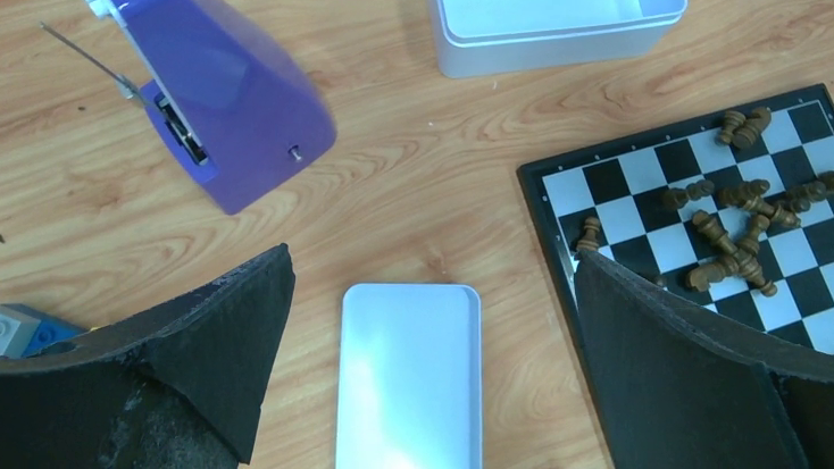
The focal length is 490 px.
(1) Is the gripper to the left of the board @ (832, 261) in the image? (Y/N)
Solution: Y
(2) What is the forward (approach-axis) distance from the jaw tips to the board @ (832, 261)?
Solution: approximately 12.5 cm
